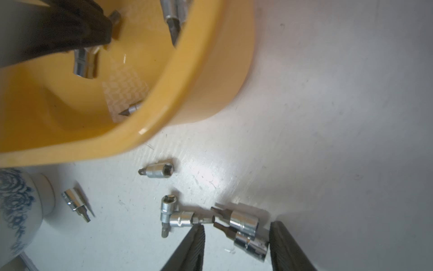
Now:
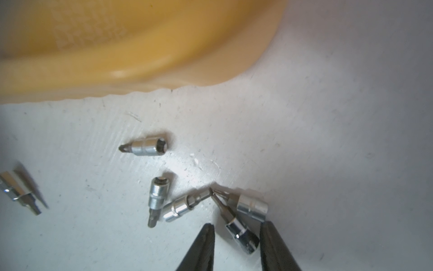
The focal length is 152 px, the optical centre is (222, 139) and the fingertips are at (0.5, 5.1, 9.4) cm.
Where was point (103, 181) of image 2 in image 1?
[130, 197]
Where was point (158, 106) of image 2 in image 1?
[165, 137]
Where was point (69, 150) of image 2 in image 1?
[106, 172]
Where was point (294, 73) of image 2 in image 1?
[273, 102]
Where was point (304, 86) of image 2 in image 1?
[283, 113]
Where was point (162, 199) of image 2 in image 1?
[171, 215]
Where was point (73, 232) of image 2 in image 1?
[111, 237]
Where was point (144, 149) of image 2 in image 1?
[154, 173]
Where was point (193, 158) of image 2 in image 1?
[194, 179]
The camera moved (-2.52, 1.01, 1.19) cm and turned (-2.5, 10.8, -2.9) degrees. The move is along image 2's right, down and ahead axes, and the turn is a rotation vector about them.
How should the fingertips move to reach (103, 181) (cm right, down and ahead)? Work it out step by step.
Same point in image 1: (130, 197)
Lens distortion: small
With the camera's turn undone = (130, 197) rotated by (2.5, -10.8, 2.9) degrees = (84, 192)
Disparity in x = 84 − 103 = -19 px
Pixels from centre = 84 − 222 = -138 px
Depth = (focal length × move right − pixels from centre × move ahead) / disparity = (152 × (-2.52) − (-138) × 1.19) / (-19) = (-383.04 − (-164.22)) / (-19) = -218.82 / (-19) = 11.5 cm
Right of the camera ≈ -9.0 cm
Down from the camera ≈ 3.0 cm
From the fingertips = (right, down, depth) − fingertips = (-9.0, 3.0, 11.5) − (0.5, 5.1, 9.4) = (-9.5, -2.1, 2.1) cm
Between the fingers? no
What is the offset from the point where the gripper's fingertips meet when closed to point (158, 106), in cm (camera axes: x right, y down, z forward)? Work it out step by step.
Same point in image 1: (165, 137)
Lens distortion: small
With the camera's turn undone = (165, 137) rotated by (2.5, -10.8, 2.9) degrees = (130, 126)
Disparity in x = 130 − 158 = -28 px
Pixels from centre = 130 − 222 = -92 px
Depth = (focal length × move right − pixels from centre × move ahead) / disparity = (152 × (-2.52) − (-92) × 1.19) / (-28) = (-383.04 − (-109.48)) / (-28) = -273.56 / (-28) = 9.8 cm
Right of the camera = (x − centre x) × depth / focal length = (158 − 222) × 9.8 / 152 = -4.1 cm
Down from the camera = (y − centre y) × depth / focal length = (106 − 139) × 9.8 / 152 = -2.1 cm
From the fingertips = (right, down, depth) − fingertips = (-4.1, -2.1, 9.8) − (0.5, 5.1, 9.4) = (-4.6, -7.2, 0.4) cm
Between the fingers? no
